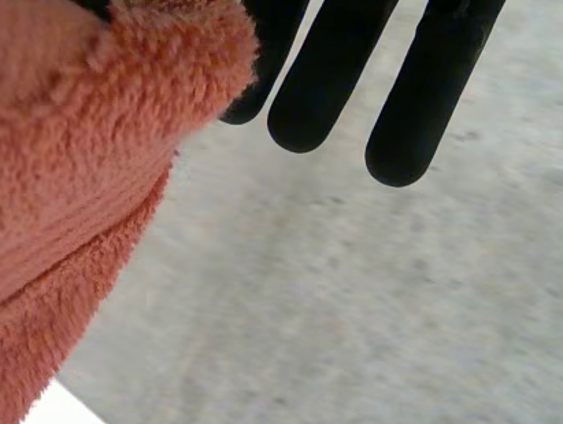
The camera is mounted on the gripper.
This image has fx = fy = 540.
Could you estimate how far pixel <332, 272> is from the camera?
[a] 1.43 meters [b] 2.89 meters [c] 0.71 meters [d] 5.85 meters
c
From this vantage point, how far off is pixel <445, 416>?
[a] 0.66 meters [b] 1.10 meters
a
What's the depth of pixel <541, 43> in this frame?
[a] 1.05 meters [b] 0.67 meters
b
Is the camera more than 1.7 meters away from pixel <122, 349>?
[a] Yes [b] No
b
